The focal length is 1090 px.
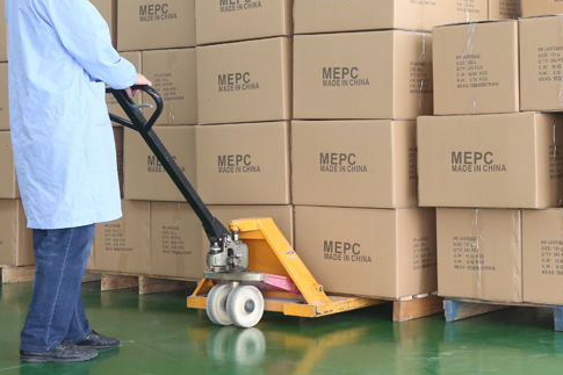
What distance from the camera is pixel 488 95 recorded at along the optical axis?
4443 mm

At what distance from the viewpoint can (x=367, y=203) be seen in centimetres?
468

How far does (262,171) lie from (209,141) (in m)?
0.37

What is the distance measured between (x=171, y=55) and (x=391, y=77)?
56.0 inches

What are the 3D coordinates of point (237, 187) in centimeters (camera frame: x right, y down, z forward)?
(-20, 0, 509)

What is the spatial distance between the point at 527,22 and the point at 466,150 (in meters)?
0.57

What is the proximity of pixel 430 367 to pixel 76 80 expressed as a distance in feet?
5.37

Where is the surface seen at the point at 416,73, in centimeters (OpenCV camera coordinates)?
(58, -49, 471)

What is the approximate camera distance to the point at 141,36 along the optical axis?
568 cm

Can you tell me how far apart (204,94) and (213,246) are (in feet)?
2.96

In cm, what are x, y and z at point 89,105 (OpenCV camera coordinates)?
(-71, -31, 406)

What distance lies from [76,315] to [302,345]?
87cm

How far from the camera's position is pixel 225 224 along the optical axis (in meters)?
5.10

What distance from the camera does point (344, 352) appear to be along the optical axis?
4.12 metres

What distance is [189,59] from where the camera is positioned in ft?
17.9

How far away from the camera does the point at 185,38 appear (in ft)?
18.0

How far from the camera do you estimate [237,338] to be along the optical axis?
175 inches

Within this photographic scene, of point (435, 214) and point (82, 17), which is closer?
point (82, 17)

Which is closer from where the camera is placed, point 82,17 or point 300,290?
point 82,17

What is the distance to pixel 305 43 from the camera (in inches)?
190

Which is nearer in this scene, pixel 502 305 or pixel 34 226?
pixel 34 226
